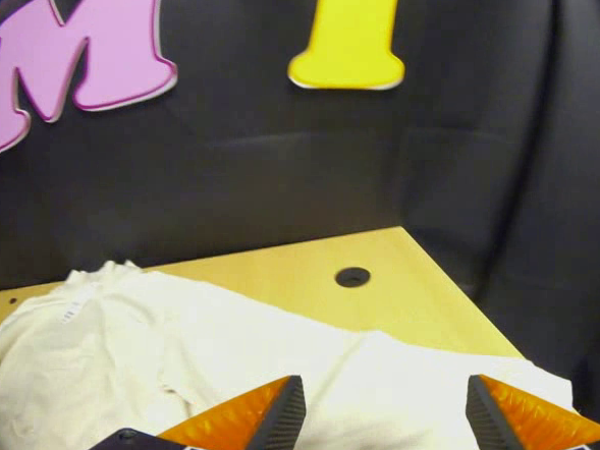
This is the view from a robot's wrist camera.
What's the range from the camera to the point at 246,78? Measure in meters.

approx. 0.403 m

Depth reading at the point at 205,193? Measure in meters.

approx. 0.503 m

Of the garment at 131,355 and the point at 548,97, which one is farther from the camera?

the point at 548,97

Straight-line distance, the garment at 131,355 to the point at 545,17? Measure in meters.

approx. 0.910 m

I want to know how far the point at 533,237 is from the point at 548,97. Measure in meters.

approx. 0.309 m

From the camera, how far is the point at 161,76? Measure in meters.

approx. 0.369 m

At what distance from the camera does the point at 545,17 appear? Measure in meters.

approx. 0.368 m

